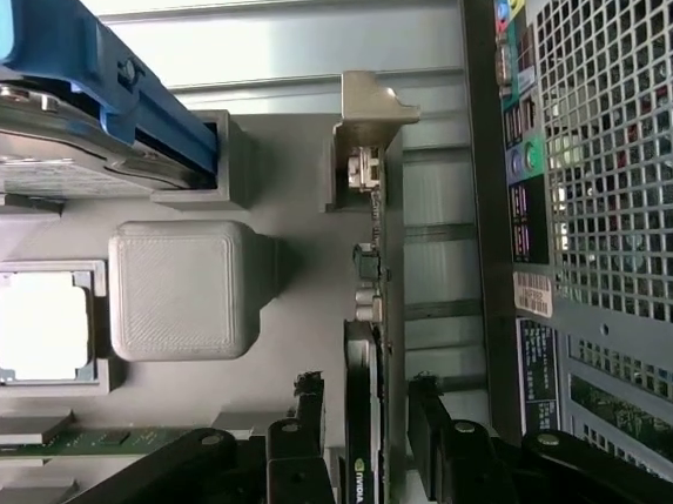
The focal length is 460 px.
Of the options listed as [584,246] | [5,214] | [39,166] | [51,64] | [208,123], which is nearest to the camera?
[51,64]

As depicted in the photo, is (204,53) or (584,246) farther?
(204,53)

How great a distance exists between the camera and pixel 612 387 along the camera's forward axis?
0.512 feet

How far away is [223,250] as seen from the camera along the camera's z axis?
9.3 centimetres

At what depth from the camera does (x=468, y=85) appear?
22.1cm

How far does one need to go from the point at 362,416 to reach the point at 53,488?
17.7 cm

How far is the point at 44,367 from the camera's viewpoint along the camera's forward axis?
21.7 centimetres

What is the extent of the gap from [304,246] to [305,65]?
0.305ft

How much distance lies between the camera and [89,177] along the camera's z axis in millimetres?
158

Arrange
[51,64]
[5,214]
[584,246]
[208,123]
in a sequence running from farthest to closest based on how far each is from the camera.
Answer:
1. [5,214]
2. [208,123]
3. [584,246]
4. [51,64]

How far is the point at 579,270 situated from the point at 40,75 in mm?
165

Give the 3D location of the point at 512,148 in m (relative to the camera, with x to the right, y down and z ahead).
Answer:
(0.081, -0.048, 0.212)

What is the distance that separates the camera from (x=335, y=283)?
0.767ft

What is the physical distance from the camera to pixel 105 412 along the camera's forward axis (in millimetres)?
233

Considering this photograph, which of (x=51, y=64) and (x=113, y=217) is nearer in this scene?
(x=51, y=64)

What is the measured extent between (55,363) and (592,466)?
224 mm

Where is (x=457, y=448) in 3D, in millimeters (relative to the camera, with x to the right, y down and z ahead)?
(26, 42, 97)

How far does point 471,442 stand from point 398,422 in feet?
0.476

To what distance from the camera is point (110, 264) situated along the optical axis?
0.095 metres

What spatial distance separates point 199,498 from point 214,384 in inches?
5.62

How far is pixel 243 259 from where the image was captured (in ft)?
0.314

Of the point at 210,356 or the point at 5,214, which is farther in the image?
the point at 5,214

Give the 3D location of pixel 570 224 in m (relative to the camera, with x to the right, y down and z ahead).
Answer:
(0.086, -0.010, 0.168)
